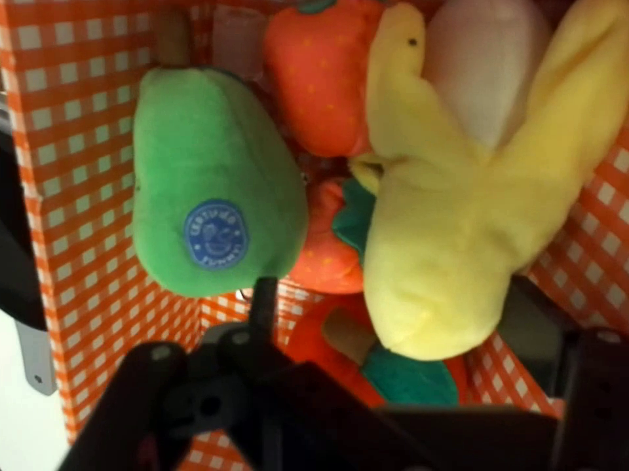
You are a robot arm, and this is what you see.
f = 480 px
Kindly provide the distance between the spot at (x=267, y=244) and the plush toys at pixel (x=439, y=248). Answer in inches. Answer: About 2.2 inches
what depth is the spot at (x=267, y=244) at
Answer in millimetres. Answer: About 164 millimetres
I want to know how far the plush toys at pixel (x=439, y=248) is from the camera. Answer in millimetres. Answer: About 151 millimetres
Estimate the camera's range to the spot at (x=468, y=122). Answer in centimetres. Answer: About 14.6 centimetres
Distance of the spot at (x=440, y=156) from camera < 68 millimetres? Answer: Nope
